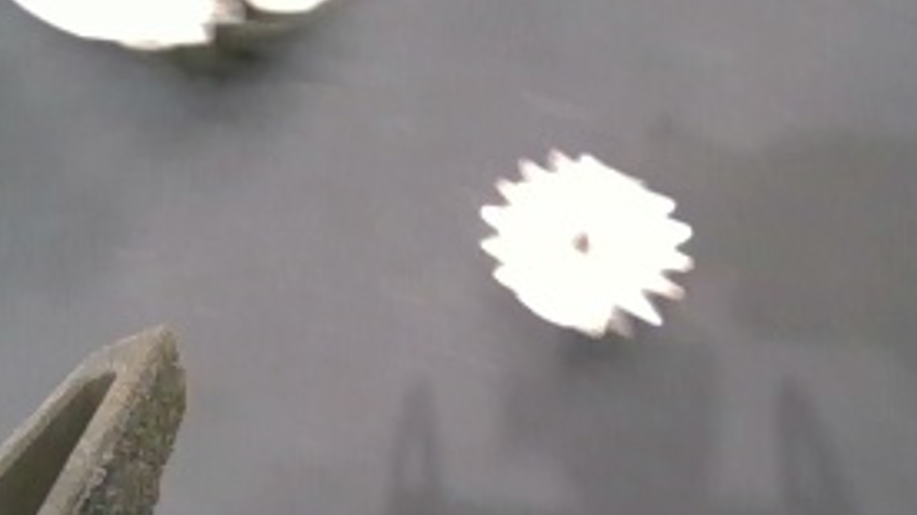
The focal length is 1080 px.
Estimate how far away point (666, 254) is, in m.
0.270
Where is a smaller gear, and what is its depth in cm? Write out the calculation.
Position in the image: (589, 237)
Edge pixels: (547, 321), (620, 175)
Size in pixels = sqrt((620 - 547)**2 + (321 - 175)**2) = 163 px
Real size ~ 4.1 cm
Depth = focal length * real size / size in pixels = 1080 * 4.1 / 163 = 27.2 cm
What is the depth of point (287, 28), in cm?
30.4
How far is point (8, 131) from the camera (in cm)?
31.9
